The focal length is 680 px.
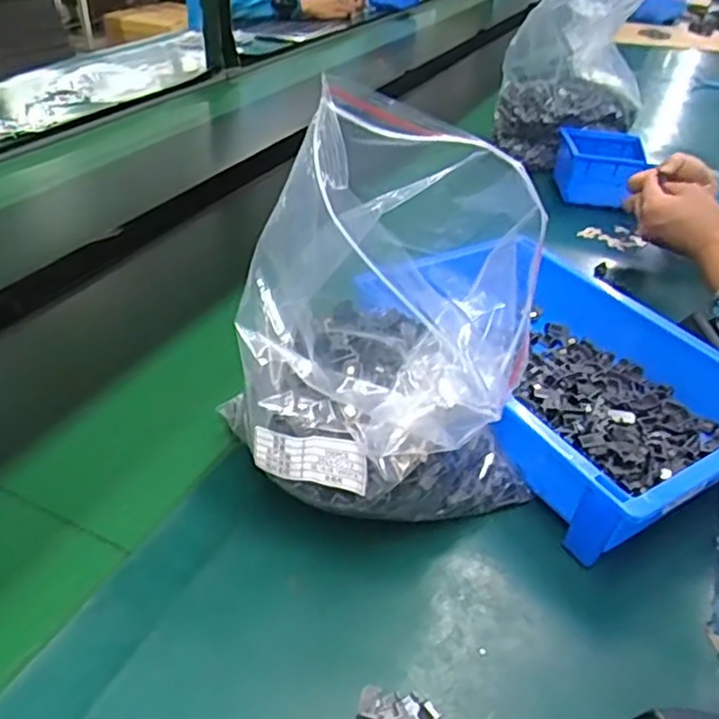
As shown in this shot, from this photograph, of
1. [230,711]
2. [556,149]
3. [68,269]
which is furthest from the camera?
[556,149]

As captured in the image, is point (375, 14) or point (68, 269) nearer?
point (68, 269)

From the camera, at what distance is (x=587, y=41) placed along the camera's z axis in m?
1.024

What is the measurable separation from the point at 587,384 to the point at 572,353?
0.156 ft

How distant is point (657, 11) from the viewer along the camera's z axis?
2183 mm

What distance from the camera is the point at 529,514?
1.605 ft

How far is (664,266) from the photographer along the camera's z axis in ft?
2.783

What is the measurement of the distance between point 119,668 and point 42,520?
135mm

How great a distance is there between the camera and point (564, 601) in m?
0.439

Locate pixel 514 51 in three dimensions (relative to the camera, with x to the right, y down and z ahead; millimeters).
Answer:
(233, -464, 1041)

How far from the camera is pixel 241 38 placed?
1722 millimetres

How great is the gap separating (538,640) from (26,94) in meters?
1.308

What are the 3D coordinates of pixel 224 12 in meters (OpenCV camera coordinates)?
(-0.269, -0.691, 1.359)

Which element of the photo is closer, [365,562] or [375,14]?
[365,562]

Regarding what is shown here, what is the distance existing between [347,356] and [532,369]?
0.212m

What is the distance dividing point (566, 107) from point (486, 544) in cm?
74.1

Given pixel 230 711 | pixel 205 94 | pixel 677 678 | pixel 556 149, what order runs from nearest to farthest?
pixel 230 711, pixel 677 678, pixel 556 149, pixel 205 94

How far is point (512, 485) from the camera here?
19.35 inches

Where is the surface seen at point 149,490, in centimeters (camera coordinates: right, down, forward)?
(-15.4, 9.6, 48.6)

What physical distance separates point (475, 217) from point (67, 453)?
339 millimetres

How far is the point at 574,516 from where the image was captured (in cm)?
45.8

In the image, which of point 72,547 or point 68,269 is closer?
point 72,547

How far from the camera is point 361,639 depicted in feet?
1.301
